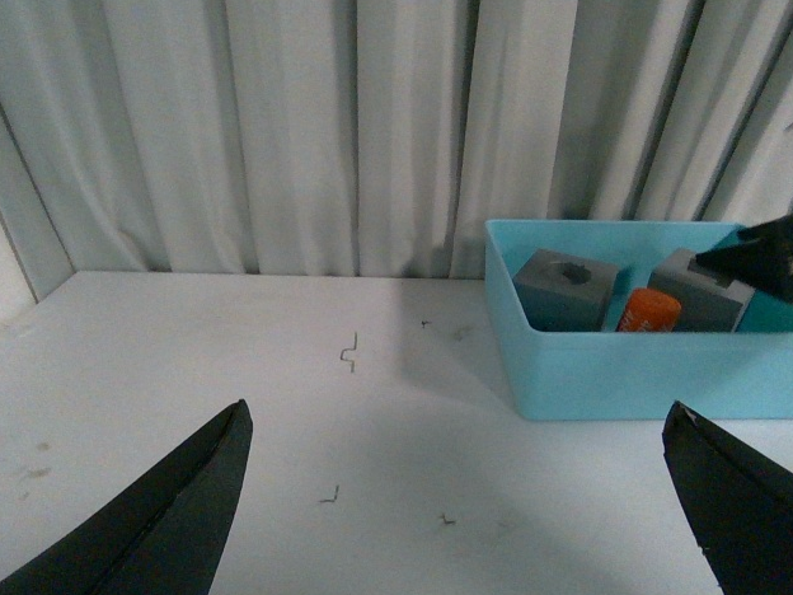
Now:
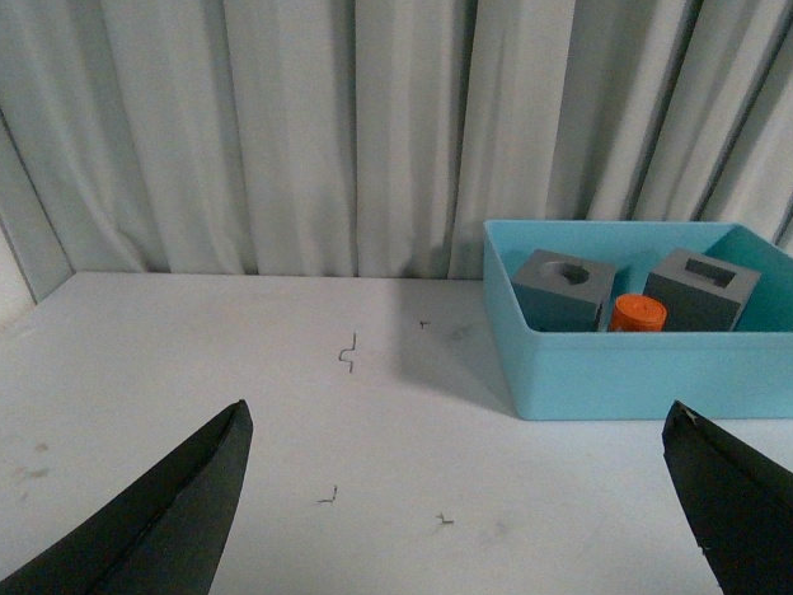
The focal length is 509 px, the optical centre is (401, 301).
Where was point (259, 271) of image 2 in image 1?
[260, 270]
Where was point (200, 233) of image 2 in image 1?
[201, 232]
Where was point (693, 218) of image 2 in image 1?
[695, 218]
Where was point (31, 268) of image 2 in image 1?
[31, 267]
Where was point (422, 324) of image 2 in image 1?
[423, 324]
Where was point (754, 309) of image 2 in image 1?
[755, 310]
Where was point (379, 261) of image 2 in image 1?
[380, 260]
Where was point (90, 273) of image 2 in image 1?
[91, 272]
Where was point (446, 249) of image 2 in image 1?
[448, 249]
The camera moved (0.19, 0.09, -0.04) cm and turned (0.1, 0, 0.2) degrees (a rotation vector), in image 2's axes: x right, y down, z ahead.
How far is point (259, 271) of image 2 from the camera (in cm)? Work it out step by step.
In image 1: (260, 270)
Lens distortion: small
With the camera's turn undone = (260, 270) rotated by (-0.1, 0, -0.2) degrees = (260, 271)
Shift in x = 260 − 259 = 1 px, too small to triangulate
Depth ≈ 67.0 cm
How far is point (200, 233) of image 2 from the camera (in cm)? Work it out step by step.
In image 1: (201, 232)
Lens distortion: small
With the camera's turn undone = (201, 232) rotated by (-0.1, 0, -0.2) degrees = (201, 234)
Shift in x = 201 − 200 = 1 px, too small to triangulate
Depth ≈ 63.3 cm
